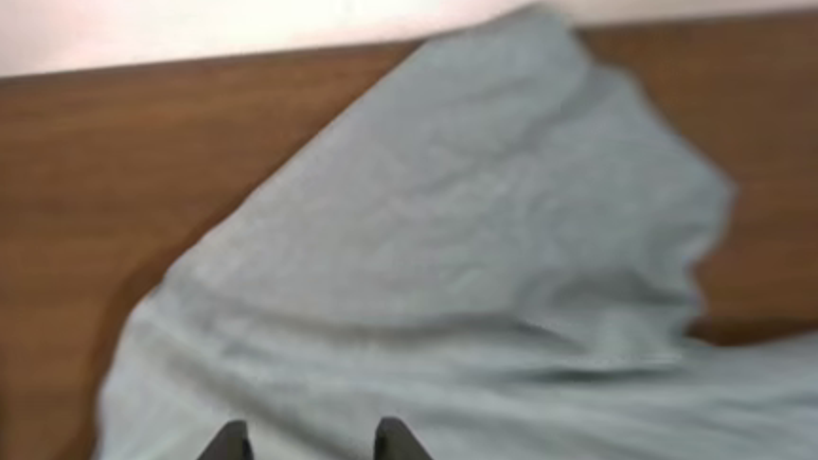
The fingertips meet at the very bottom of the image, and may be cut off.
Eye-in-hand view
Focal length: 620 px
**Question:** Find the distance between the cloth at pixel (442, 281) and the camera.
**Answer:** 0.280 m

**Question:** How much lateral travel brings the tool tip in line with the cloth at pixel (442, 281)?
**Answer:** 0.056 m right

